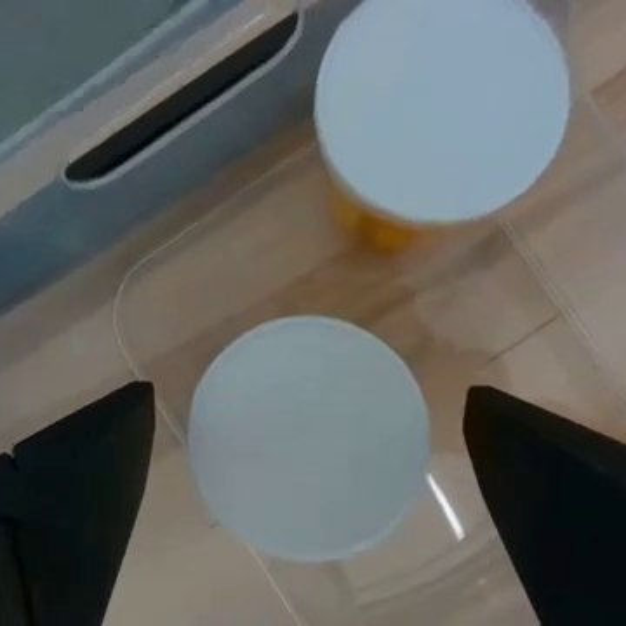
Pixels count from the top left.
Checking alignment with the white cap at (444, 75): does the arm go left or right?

right

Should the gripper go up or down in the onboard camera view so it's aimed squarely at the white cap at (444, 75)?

up

